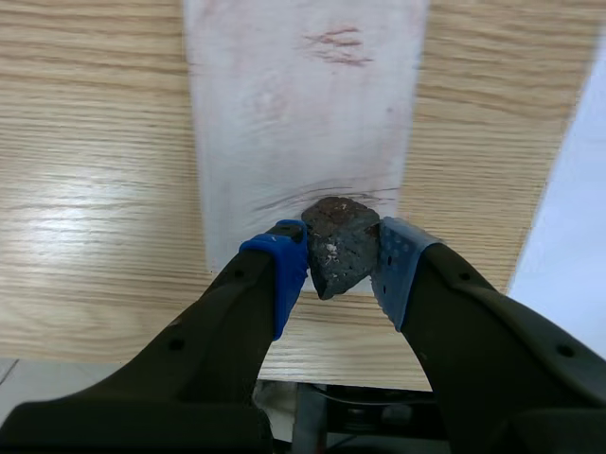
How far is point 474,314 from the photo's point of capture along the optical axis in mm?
89

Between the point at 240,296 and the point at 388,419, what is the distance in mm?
381

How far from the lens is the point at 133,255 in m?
0.140

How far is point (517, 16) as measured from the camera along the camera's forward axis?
0.099 metres

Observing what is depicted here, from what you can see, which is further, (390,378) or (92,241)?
(390,378)

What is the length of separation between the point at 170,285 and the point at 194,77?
0.081 m

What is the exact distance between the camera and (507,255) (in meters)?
0.132

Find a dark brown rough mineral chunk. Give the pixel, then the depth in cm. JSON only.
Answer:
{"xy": [340, 244], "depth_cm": 12.5}

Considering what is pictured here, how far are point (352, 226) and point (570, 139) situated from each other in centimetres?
7.2

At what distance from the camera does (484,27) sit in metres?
0.100

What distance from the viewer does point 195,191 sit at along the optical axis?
0.414ft

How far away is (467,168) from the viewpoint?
0.118 metres

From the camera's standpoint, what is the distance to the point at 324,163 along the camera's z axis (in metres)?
0.106

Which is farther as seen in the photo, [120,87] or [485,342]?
[120,87]

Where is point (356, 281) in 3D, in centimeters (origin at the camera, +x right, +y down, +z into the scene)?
(1.8, 1.7, 13.2)

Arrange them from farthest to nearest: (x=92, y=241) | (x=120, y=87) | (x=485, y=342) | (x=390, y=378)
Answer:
(x=390, y=378) > (x=92, y=241) > (x=120, y=87) > (x=485, y=342)

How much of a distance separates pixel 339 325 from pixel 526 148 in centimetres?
9.2

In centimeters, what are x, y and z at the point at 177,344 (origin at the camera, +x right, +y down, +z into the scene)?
(-2.7, 2.4, 7.9)
